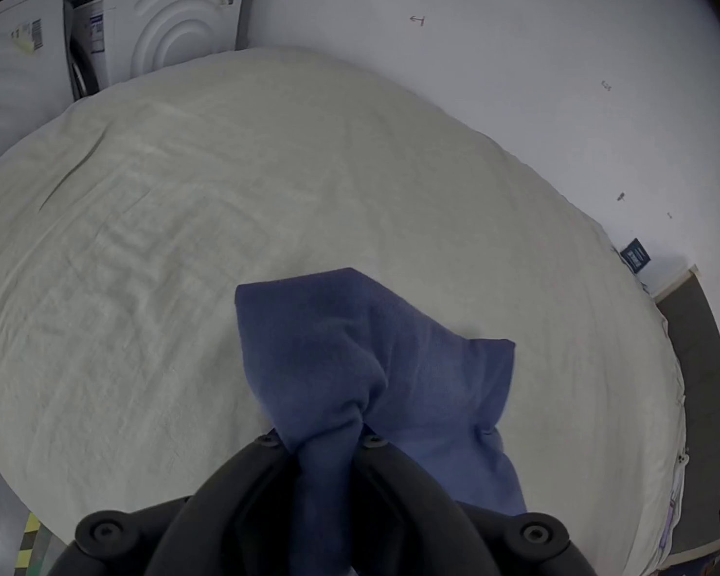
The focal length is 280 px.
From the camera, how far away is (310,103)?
0.425 metres

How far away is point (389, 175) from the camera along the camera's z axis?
35.8 centimetres

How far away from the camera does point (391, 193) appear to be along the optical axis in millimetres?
336

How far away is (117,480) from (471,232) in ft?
1.466

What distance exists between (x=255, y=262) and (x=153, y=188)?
0.496 feet

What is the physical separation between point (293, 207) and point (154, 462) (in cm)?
25.0

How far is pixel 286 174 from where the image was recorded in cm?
28.9

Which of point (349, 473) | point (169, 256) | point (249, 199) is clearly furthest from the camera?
point (249, 199)

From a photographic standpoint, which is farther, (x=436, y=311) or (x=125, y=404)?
(x=436, y=311)

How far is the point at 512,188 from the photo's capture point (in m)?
0.542

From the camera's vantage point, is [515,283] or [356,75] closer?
[515,283]

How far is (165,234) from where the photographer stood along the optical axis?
20.1cm

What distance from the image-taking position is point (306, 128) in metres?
0.363

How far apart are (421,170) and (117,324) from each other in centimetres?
42.7

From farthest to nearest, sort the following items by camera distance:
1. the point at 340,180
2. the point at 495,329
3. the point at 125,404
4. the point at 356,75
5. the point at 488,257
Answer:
the point at 356,75, the point at 488,257, the point at 340,180, the point at 495,329, the point at 125,404

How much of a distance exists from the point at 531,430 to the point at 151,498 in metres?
0.338

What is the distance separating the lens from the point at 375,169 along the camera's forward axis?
1.166ft

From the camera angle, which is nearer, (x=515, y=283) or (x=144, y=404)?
(x=144, y=404)

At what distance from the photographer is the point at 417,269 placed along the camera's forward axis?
280 millimetres

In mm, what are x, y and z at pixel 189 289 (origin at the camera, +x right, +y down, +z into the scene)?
(-131, 0, 185)

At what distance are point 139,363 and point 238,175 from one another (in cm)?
21.5

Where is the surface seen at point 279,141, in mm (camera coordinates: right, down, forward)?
(-101, -198, 325)

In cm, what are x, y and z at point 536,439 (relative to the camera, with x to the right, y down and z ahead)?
(19.6, 15.5, 22.9)
